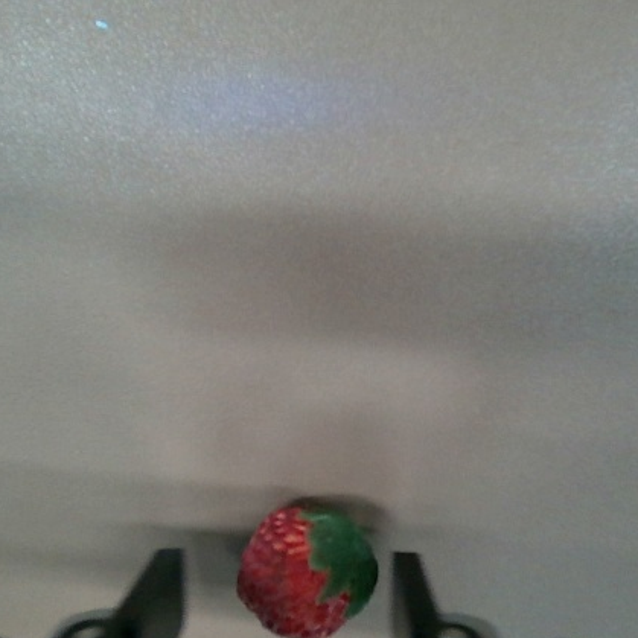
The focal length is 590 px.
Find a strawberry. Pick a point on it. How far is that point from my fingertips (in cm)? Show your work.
Where the fingertips would meet: pixel (290, 580), depth: about 16.4 cm
Strawberry: pixel (306, 576), depth: about 13.9 cm
Forward = object depth - fingertip depth = 13.9 - 16.4 = -2.5 cm
Right of the fingertips: about 0.5 cm
Down from the fingertips: about -1.0 cm
Total distance = sqrt(forward^2 + right^2 + down^2) = sqrt((-2.5)^2 + 0.5^2 + (-1.0)^2) = 2.7 cm
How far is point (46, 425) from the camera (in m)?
0.147
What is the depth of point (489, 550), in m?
0.159
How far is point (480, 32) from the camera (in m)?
0.120
